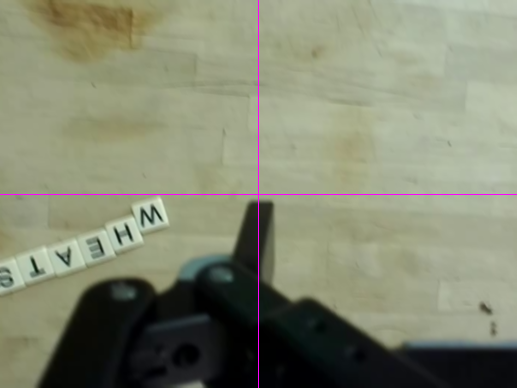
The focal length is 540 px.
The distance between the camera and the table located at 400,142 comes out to 363 millimetres.
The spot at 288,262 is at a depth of 369 millimetres.
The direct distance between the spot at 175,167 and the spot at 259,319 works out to 268 millimetres.
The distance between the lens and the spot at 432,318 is 381 millimetres.
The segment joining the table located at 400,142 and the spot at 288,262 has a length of 111 millimetres.
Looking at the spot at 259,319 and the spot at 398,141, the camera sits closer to the spot at 259,319.
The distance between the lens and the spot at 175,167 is 356 millimetres.
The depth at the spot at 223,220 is 363 millimetres.
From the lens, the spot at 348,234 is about 369 millimetres away.
